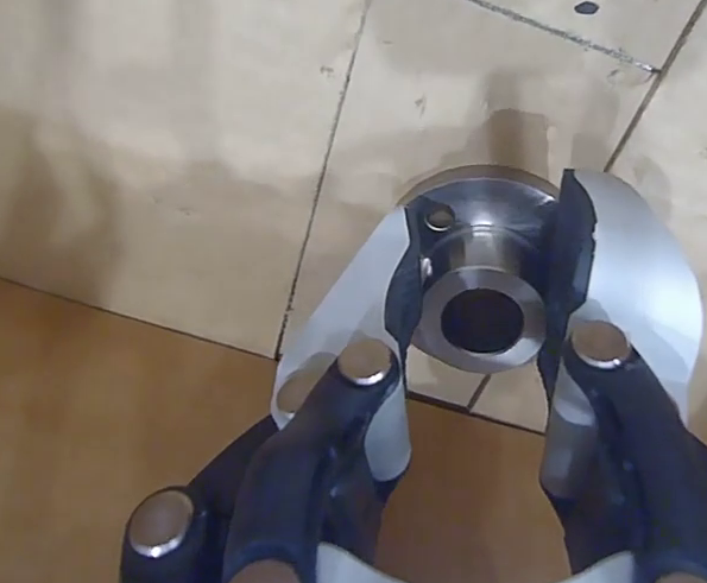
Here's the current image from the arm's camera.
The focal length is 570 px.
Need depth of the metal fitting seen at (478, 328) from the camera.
4.8 in

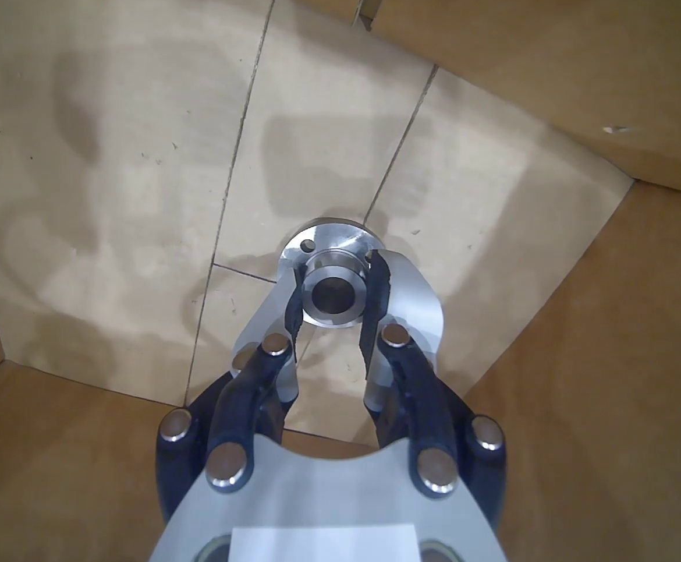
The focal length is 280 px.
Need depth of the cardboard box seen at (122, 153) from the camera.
4.3 in

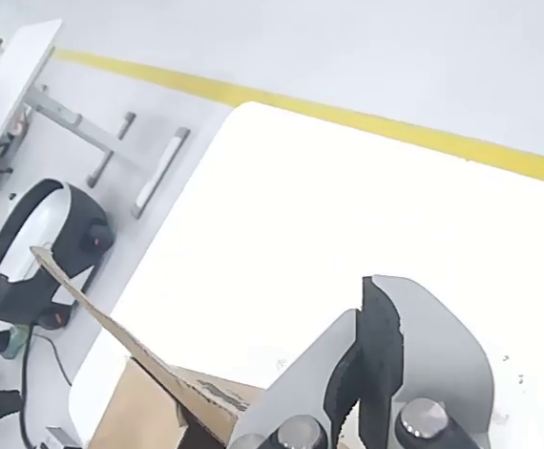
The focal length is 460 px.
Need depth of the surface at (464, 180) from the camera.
17.3 in

